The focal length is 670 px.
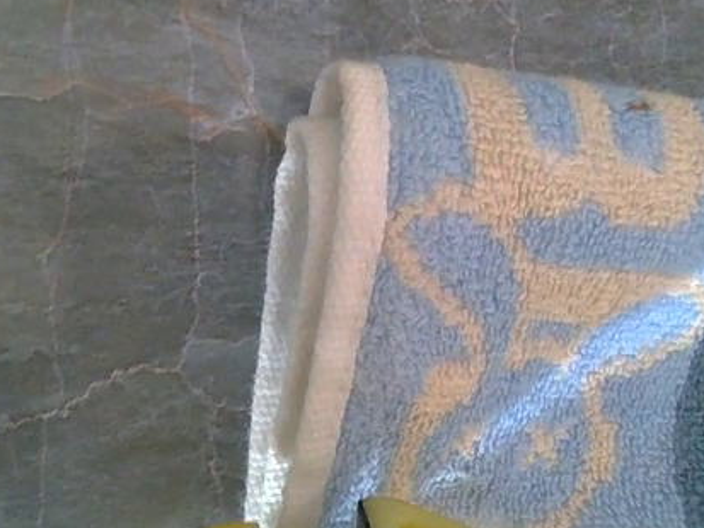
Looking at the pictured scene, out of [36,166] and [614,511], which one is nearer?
[36,166]

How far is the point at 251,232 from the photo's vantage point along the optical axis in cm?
10.9

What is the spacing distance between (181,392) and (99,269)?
24 mm

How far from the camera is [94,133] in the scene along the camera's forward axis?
0.329ft

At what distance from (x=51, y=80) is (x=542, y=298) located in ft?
0.276

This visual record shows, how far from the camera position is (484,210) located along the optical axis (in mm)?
106

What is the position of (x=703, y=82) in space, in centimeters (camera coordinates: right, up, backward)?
(6.5, 3.4, -13.1)

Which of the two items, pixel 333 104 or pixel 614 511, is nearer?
pixel 333 104

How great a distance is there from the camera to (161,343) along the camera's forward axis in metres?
0.106

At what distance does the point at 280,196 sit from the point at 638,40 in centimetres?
7.2

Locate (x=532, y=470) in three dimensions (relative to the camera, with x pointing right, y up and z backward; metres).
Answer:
(0.031, -0.036, -0.118)

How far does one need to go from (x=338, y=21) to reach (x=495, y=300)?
52 millimetres

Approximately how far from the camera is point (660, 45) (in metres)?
0.128

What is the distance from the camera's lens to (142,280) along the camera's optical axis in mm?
104

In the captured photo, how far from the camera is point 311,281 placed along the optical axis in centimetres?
10.0

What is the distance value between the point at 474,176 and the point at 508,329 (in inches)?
1.03

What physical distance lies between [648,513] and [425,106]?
8.4cm

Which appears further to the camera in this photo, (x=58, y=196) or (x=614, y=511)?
(x=614, y=511)

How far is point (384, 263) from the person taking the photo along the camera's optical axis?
0.337ft

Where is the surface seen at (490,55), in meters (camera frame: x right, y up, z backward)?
(0.023, 0.036, -0.118)

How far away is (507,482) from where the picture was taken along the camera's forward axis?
117 mm
